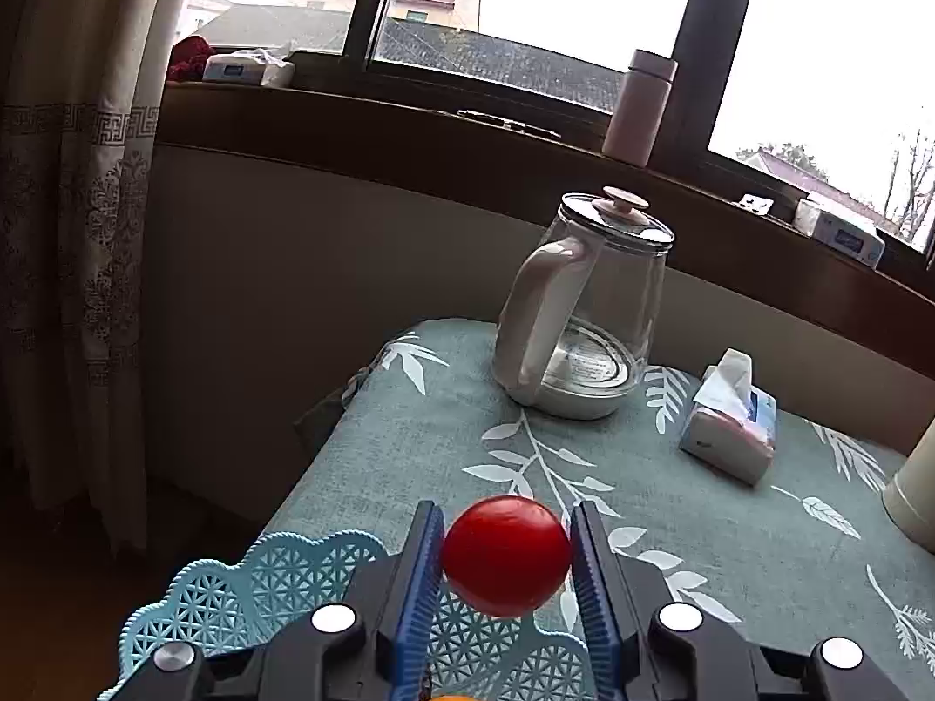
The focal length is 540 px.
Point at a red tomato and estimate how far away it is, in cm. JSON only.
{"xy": [506, 554], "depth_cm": 10.9}
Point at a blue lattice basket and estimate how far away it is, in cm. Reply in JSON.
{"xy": [535, 664], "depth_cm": 23.7}
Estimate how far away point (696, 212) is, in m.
0.666
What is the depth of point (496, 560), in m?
0.108
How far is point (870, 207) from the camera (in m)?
0.752
